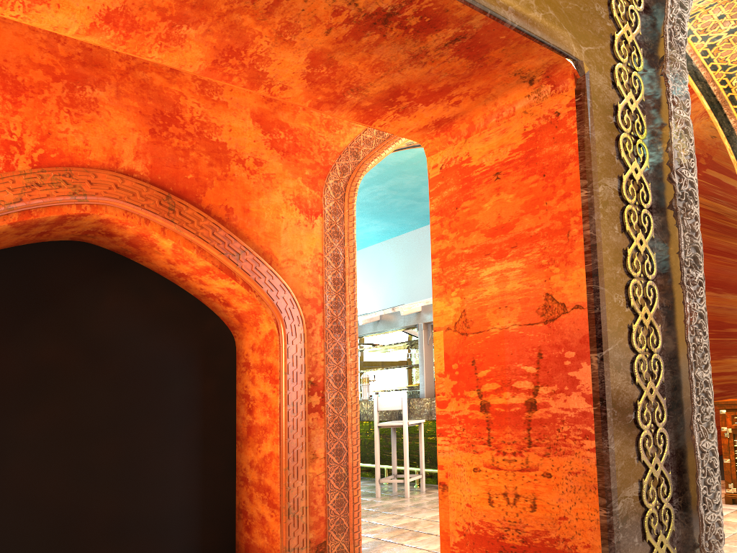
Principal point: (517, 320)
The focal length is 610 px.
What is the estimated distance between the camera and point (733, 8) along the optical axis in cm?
514

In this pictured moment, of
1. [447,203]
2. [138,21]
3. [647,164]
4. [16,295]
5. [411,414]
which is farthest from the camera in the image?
[411,414]

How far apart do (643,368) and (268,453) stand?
134 inches

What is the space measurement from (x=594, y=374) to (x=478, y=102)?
1.46 m

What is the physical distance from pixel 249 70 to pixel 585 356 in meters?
1.88

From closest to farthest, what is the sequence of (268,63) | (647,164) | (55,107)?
(268,63), (647,164), (55,107)

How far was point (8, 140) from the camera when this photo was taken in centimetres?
378

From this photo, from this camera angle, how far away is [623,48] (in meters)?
2.95

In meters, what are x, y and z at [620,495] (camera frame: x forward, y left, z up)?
(2.55, -0.44, -0.73)

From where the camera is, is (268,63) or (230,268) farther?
(230,268)

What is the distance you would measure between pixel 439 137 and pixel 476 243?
666mm

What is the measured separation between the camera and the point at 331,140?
5.40 m

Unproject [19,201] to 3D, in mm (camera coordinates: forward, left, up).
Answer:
(3761, 3059, 727)

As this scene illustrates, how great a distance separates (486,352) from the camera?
120 inches

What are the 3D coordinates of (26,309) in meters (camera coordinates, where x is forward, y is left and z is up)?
(4.40, 3.51, 0.08)

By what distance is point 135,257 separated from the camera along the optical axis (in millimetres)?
4836

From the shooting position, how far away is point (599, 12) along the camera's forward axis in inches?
112

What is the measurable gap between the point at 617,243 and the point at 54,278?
4.26m

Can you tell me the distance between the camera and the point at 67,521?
4431 mm

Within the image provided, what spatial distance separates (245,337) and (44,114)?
2.11m

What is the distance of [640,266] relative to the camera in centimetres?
283

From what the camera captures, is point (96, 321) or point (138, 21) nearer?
point (138, 21)

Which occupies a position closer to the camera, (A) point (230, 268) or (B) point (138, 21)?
(B) point (138, 21)
